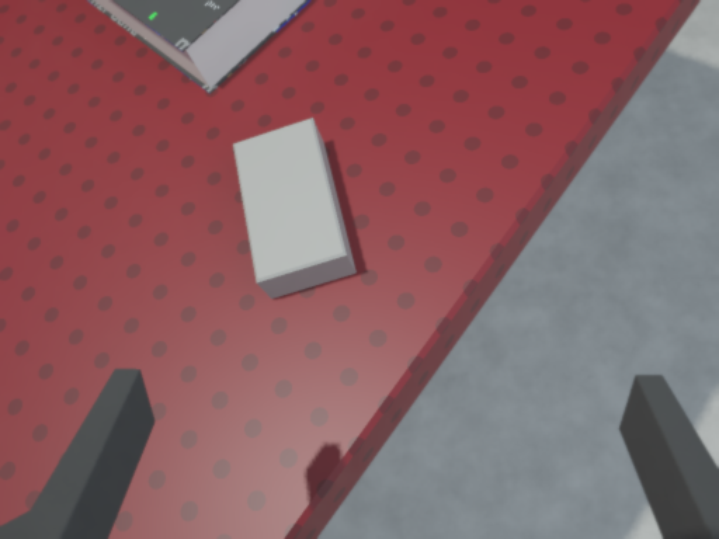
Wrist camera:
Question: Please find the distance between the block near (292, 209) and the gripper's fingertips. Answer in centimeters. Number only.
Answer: 10.8

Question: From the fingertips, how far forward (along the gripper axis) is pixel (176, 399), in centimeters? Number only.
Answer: 6.2

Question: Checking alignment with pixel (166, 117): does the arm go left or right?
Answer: left

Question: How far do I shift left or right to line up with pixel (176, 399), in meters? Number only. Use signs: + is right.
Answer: -0.073

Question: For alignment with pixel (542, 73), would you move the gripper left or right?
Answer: right

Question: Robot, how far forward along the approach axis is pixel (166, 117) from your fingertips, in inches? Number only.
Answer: 6.8

